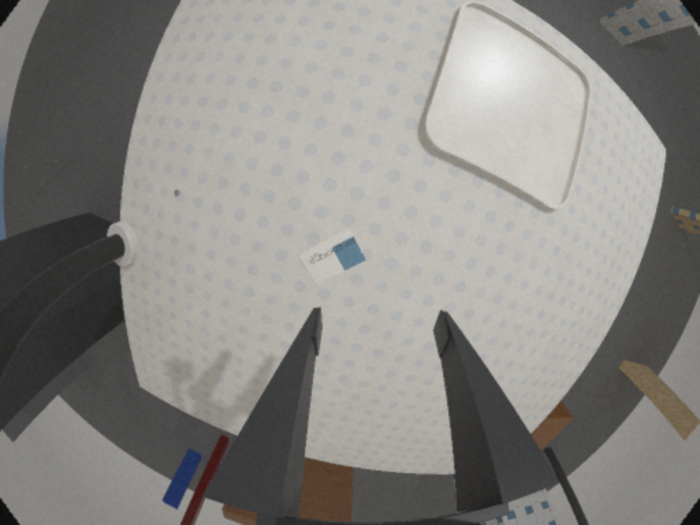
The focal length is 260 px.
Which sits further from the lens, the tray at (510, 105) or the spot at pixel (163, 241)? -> The spot at pixel (163, 241)
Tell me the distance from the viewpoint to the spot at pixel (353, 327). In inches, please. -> 16.6in
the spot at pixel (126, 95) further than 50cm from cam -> Yep
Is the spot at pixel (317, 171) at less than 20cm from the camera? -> Nope
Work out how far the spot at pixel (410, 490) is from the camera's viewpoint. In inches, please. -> 72.5in
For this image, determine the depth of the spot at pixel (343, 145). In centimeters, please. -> 33.6cm
